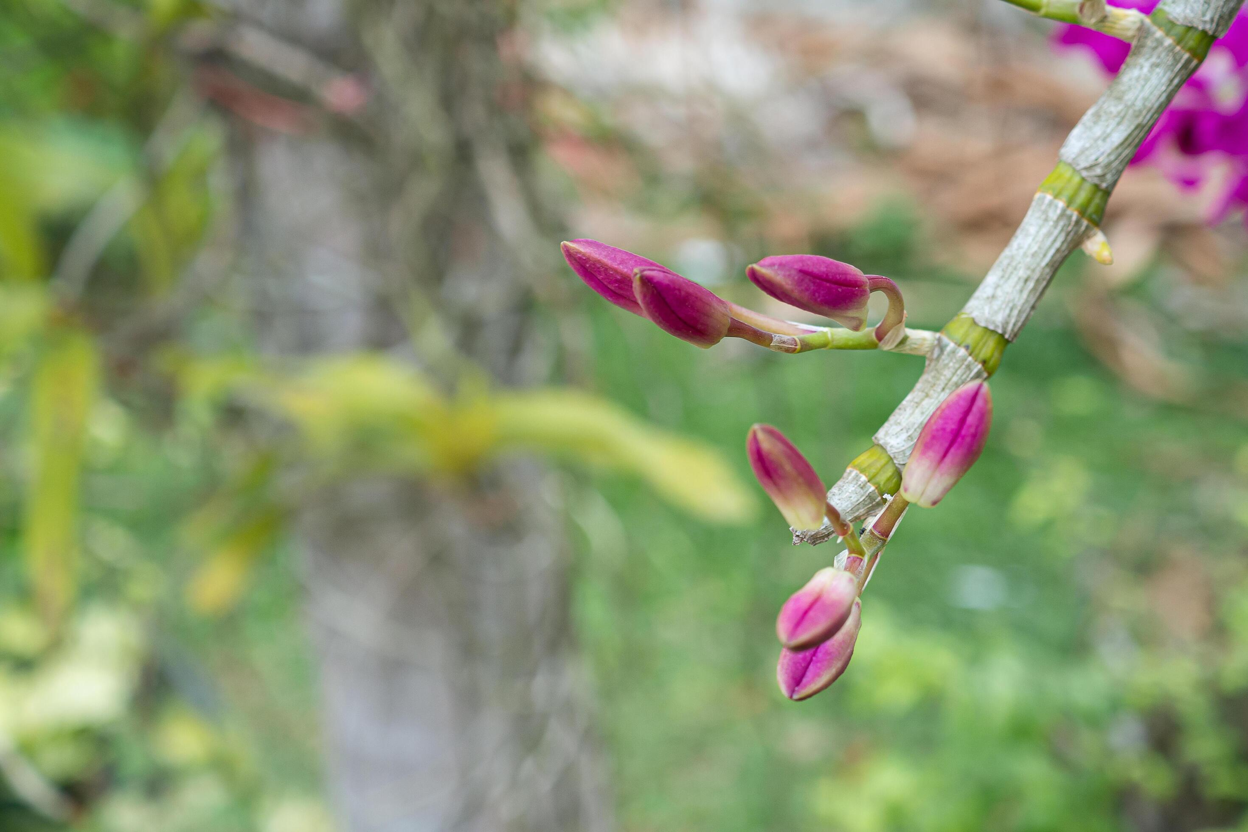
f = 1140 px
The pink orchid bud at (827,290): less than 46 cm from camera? Yes
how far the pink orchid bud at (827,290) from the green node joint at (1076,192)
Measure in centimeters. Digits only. 4.4
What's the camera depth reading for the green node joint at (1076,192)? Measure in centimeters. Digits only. 18.8
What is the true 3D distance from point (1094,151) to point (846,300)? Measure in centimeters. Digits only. 4.8
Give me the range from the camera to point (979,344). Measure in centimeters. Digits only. 18.0
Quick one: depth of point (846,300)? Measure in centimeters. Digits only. 18.8
